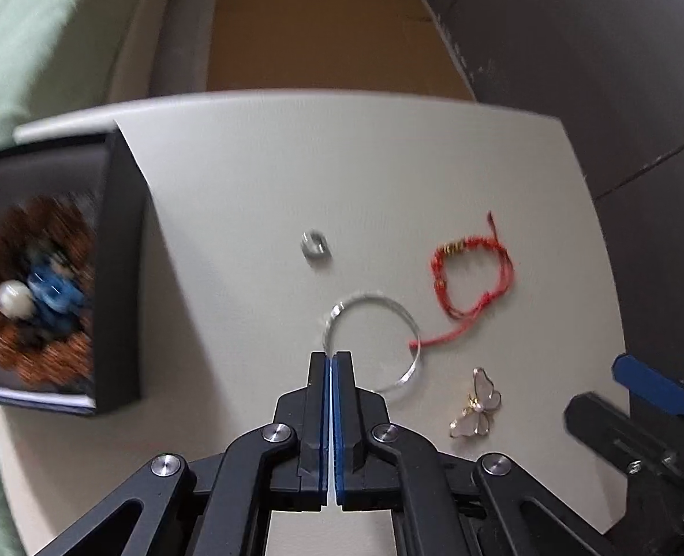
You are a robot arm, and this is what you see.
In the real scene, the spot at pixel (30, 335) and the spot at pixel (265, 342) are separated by 0.122 m, point to point.
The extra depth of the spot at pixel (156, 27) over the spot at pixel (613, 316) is 0.310 m.
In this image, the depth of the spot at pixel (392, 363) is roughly 0.179 m.
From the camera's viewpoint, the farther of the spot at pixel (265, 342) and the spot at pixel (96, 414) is the spot at pixel (265, 342).
